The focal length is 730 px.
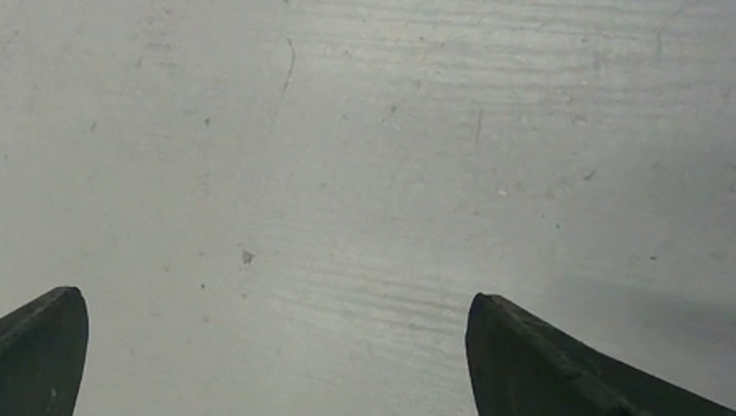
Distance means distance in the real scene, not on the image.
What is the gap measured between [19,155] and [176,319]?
0.103 metres

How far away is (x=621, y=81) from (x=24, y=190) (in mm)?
237

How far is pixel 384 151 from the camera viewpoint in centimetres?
24.2

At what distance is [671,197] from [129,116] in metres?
0.191

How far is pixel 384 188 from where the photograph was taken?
243mm

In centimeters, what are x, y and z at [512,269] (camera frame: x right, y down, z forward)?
(4.4, 1.9, 23.1)

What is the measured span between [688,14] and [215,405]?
205 millimetres

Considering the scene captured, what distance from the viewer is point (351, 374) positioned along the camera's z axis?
254 millimetres

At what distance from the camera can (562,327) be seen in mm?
227

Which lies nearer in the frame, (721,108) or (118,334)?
(721,108)

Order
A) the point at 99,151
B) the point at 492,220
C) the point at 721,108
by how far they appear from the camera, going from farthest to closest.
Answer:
1. the point at 99,151
2. the point at 492,220
3. the point at 721,108

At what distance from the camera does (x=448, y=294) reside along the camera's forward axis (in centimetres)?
23.9

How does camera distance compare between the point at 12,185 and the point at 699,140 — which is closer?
the point at 699,140

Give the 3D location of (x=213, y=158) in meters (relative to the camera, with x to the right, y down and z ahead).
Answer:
(-0.057, -0.018, 0.265)

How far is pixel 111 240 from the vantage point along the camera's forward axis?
0.938ft

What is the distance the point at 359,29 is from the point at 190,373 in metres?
0.145

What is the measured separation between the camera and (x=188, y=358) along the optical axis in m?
0.278

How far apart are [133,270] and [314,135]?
96 mm

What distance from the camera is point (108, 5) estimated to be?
0.276 meters

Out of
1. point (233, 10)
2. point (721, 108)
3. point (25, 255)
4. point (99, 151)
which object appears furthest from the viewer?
point (25, 255)

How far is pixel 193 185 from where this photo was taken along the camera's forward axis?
270mm

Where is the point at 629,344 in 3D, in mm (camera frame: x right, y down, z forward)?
(76, 40, 221)
